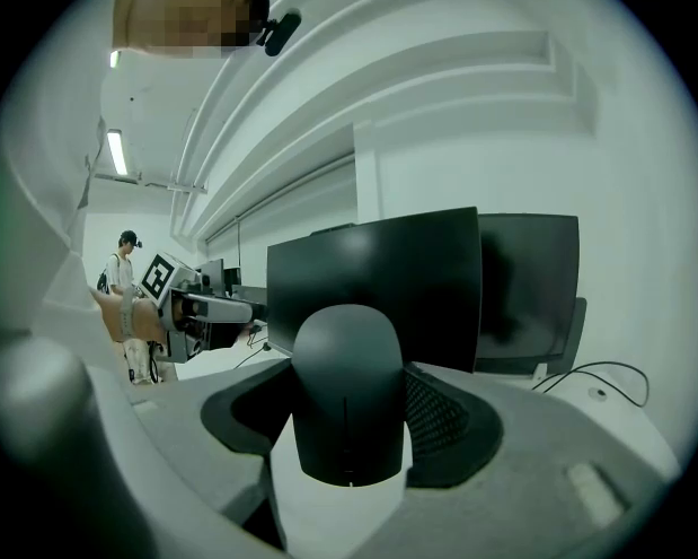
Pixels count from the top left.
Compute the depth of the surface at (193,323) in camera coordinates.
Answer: Around 8.3in.
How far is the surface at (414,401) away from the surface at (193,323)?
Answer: Around 12.3in.
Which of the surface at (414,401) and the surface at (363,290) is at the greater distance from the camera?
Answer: The surface at (363,290).
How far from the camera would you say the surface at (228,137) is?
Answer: Around 31.2in.
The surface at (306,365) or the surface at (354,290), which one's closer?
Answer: The surface at (306,365).
